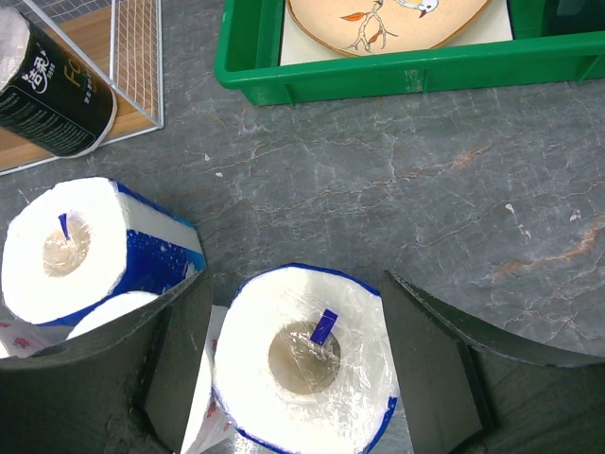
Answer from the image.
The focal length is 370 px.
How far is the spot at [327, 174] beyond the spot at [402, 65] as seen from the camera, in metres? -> 0.052 meters.
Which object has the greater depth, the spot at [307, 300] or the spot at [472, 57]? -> The spot at [472, 57].
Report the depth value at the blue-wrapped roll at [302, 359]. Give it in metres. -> 0.200 meters.
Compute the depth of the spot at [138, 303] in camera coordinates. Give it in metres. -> 0.228 meters.
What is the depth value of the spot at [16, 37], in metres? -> 0.313 meters.
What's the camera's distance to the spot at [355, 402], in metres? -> 0.189 meters.
